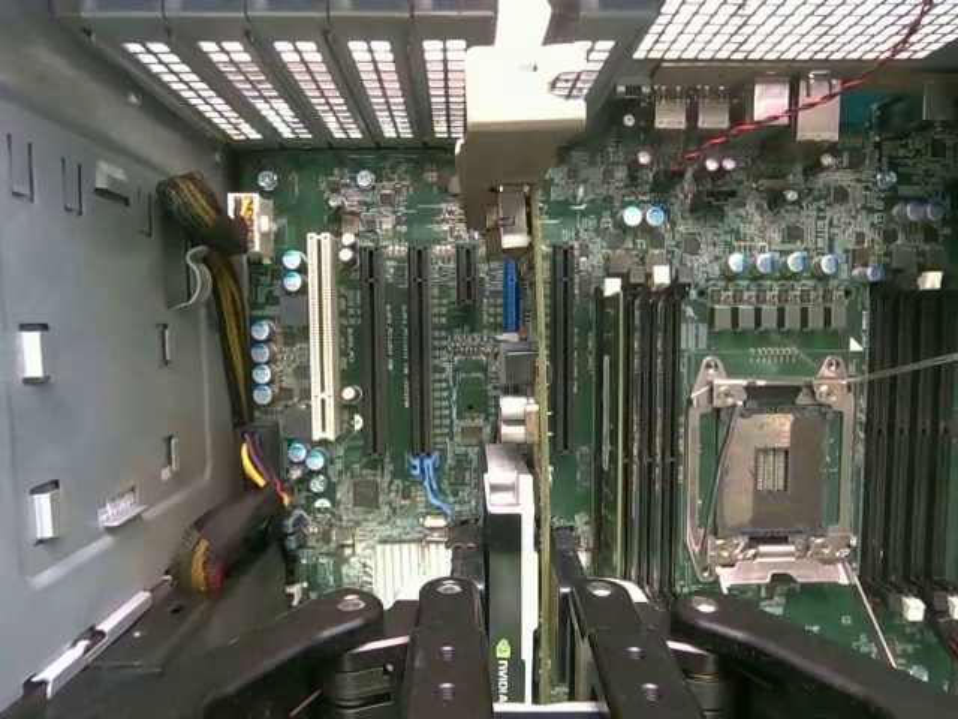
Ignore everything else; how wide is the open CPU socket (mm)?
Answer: 78
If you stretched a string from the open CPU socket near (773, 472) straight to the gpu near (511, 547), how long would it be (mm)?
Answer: 181
